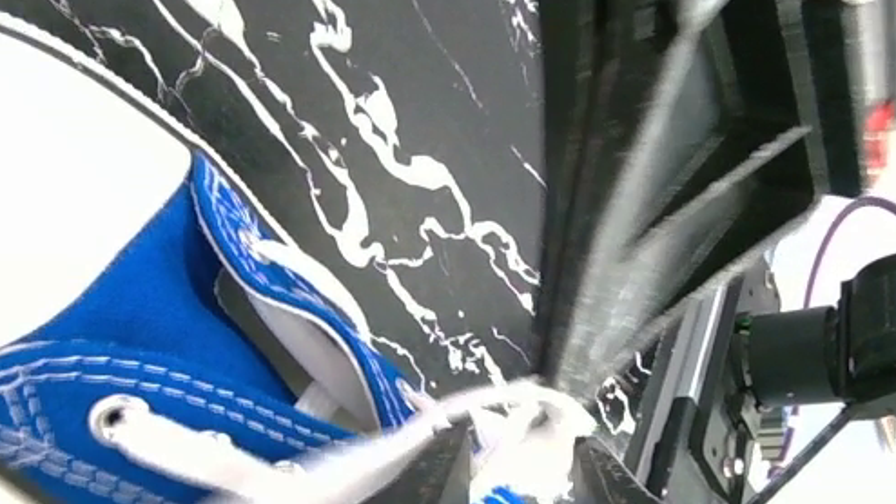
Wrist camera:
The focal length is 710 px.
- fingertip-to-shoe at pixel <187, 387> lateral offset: 2.5 inches left
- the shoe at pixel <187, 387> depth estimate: 5.1 inches
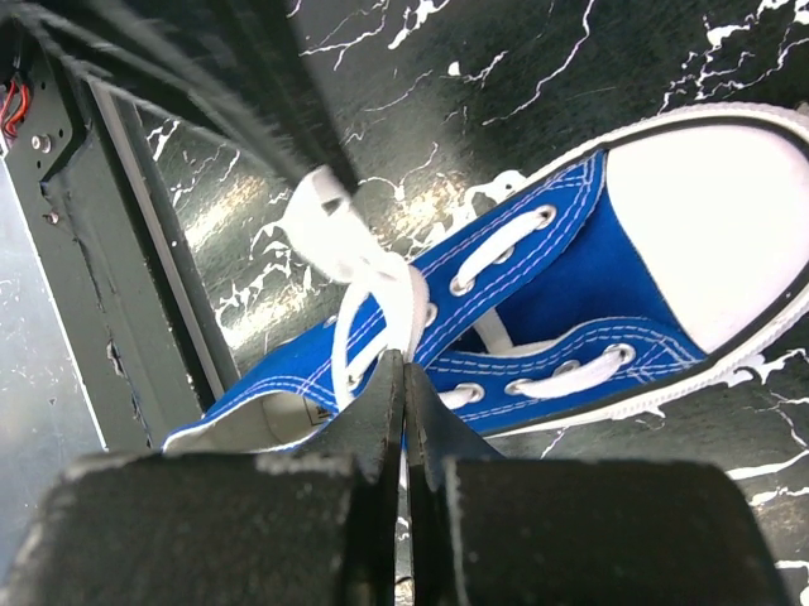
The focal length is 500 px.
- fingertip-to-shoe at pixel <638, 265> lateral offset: 2.7 inches right
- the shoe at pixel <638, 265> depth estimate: 5.7 inches
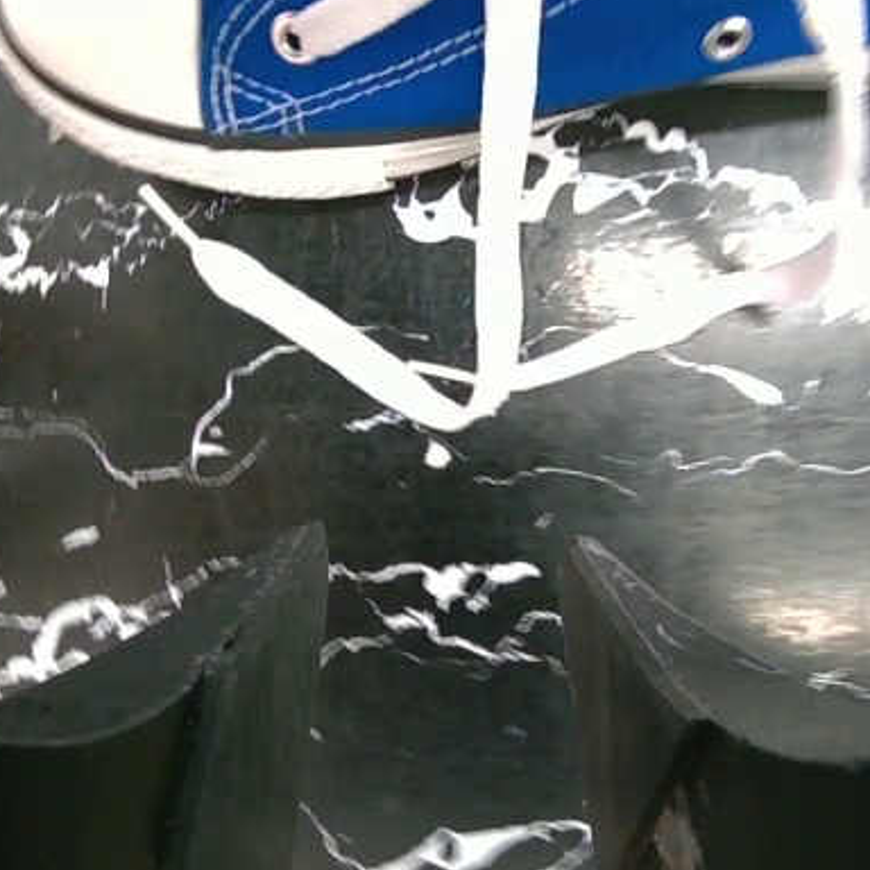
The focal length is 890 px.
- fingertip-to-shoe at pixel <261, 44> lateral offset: 1.4 inches left
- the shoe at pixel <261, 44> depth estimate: 6.6 inches
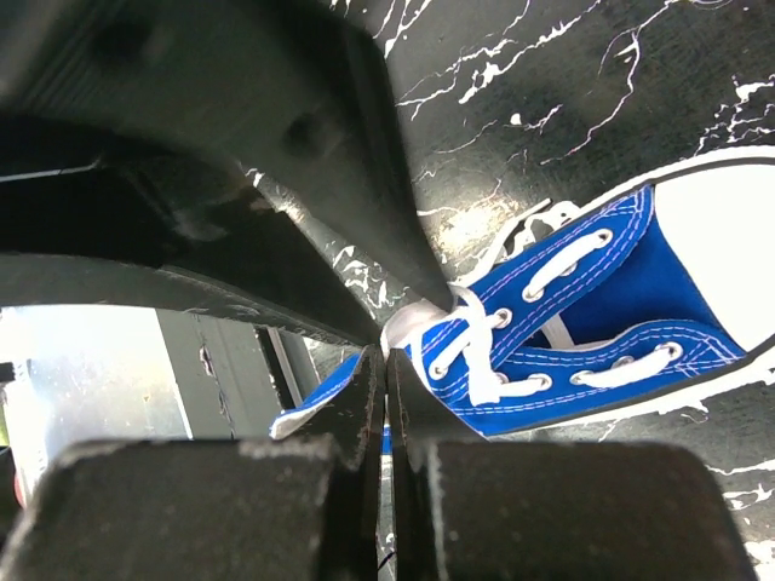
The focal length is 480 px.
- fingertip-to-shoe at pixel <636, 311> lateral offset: 3.7 inches right
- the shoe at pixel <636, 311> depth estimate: 7.1 inches
